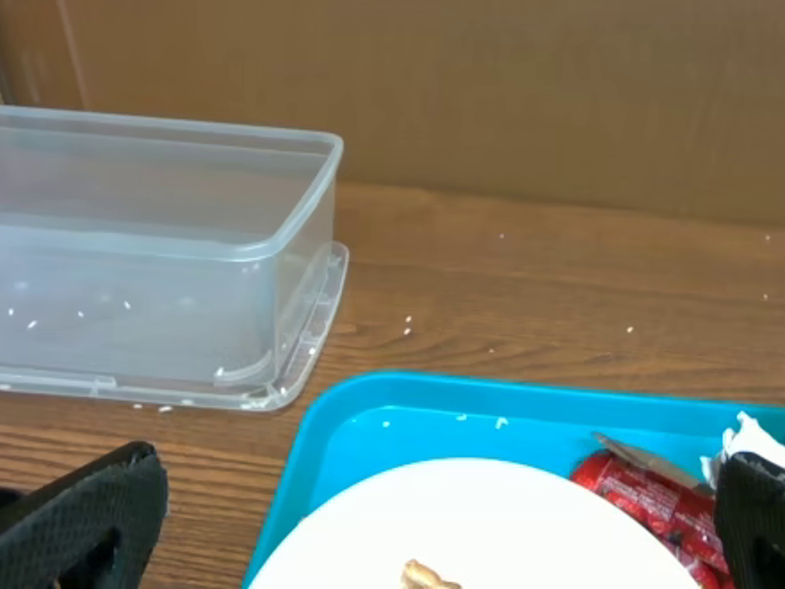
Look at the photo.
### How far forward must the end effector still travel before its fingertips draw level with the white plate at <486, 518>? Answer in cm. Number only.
11.4

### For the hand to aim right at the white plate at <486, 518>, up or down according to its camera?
down

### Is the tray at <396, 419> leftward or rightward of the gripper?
left

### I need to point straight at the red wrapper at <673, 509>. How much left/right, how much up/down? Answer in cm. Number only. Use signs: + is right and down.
[10.9, 14.8]

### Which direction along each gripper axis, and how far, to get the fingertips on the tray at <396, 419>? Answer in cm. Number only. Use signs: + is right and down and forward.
[-2.6, 14.9, 18.8]

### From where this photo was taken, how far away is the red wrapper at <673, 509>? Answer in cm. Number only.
27.1

